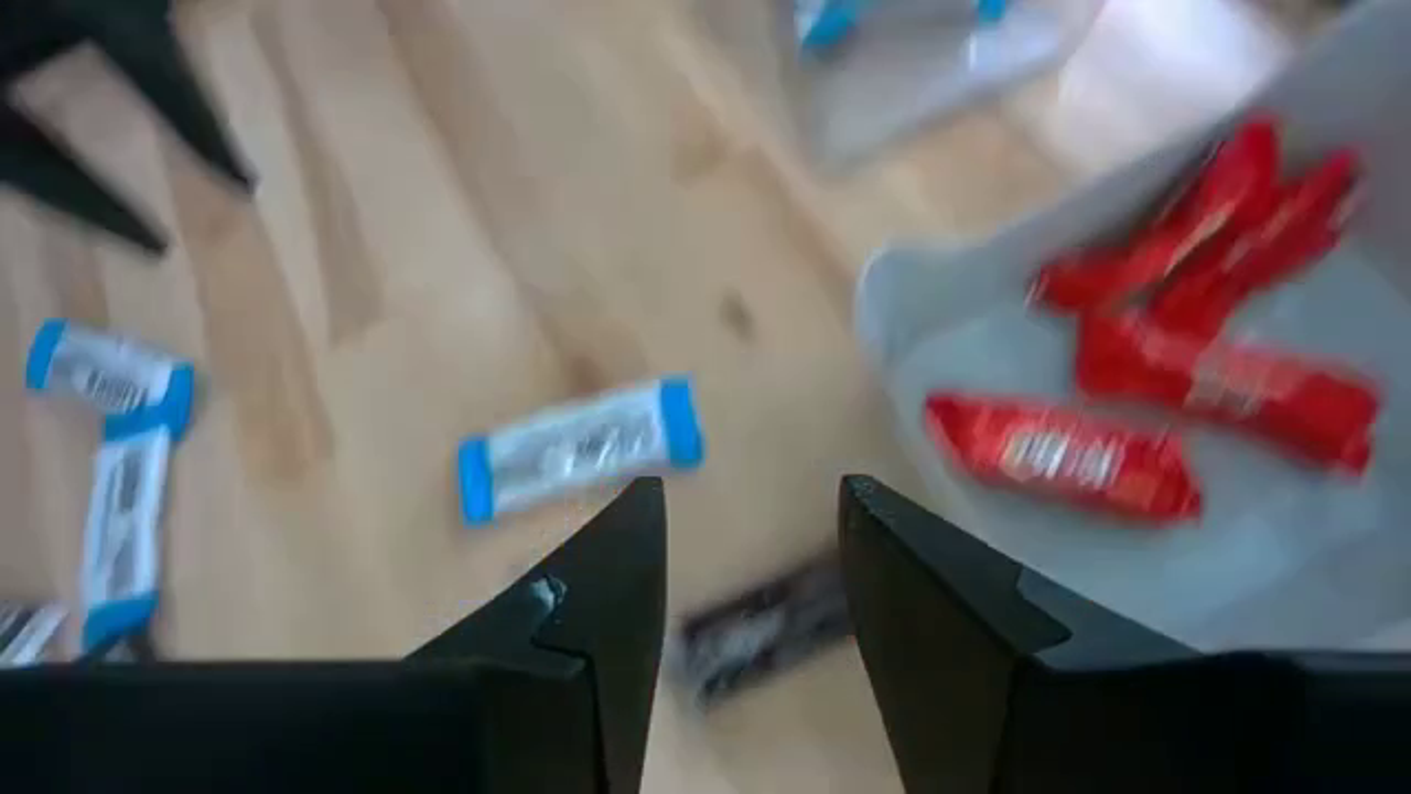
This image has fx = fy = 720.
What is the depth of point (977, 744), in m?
0.07
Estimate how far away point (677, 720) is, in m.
0.24
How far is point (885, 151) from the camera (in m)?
0.30
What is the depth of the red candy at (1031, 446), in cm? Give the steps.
Real size ≈ 8.4 cm
Opposite edges: (927, 420), (1195, 487)
Size in the image = √((1195 − 927)² + (487 − 420)²) = 276 px
Depth = focal length × real size / size in the image = 720 × 8.4 / 276 = 21.9 cm
